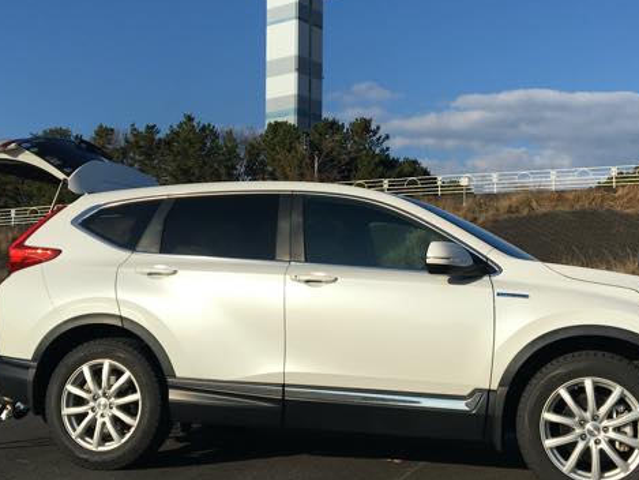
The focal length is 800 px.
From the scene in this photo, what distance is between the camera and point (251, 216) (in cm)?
529

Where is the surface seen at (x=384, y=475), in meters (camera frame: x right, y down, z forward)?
(0.42, 1.51, 5.14)

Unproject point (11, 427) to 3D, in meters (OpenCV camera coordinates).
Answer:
(-2.60, 1.58, 6.98)

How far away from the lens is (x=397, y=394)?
4680 millimetres

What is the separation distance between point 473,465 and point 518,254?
1.47 m

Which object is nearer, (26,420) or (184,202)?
(184,202)

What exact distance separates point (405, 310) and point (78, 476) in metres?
2.39

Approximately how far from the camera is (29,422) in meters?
7.21

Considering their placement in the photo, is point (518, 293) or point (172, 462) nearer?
point (518, 293)

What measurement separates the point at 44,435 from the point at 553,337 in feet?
13.8

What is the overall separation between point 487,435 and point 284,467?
1.50 meters

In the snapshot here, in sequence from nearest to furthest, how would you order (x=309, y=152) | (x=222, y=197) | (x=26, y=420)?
(x=222, y=197) < (x=26, y=420) < (x=309, y=152)

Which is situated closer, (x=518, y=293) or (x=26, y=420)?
(x=518, y=293)

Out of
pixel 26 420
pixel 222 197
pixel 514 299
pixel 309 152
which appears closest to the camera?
pixel 514 299

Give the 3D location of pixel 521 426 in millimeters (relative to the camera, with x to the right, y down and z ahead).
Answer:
(1147, 1059, 4484)

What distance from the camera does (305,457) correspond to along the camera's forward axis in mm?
5611

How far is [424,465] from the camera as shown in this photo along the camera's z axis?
17.5ft

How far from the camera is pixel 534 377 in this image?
452 centimetres

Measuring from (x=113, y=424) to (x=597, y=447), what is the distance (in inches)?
119

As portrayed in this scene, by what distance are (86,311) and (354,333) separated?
1805 mm

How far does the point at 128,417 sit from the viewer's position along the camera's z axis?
17.2ft

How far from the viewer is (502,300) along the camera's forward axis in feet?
15.1

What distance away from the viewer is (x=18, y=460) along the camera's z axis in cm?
575
